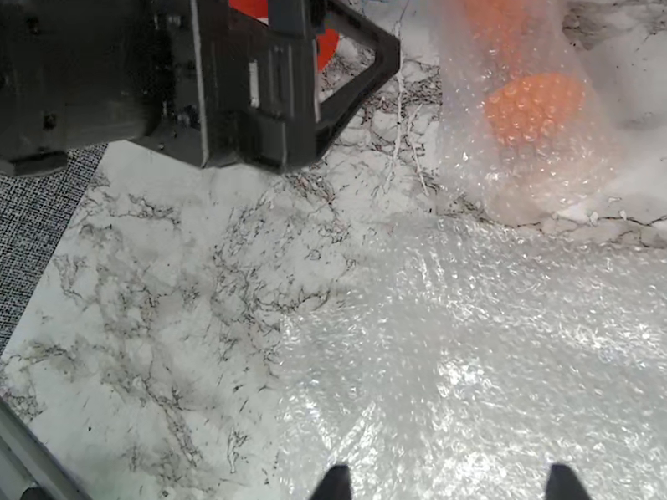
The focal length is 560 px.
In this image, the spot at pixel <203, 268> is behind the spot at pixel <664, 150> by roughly 24.5 centimeters.
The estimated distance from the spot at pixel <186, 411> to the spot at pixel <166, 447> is 3.1 centimeters.
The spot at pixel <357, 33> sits 21.6 centimeters from the camera.
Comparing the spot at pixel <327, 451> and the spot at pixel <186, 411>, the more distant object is the spot at pixel <186, 411>.
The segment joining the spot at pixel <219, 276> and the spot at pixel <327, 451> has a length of 19.7 centimeters.
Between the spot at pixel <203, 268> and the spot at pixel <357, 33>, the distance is 39.4 centimeters.
